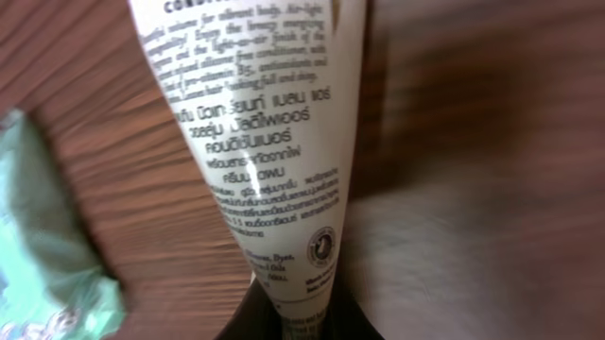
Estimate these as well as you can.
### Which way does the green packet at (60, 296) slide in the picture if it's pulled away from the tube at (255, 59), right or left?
left

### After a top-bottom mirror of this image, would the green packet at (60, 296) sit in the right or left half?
left

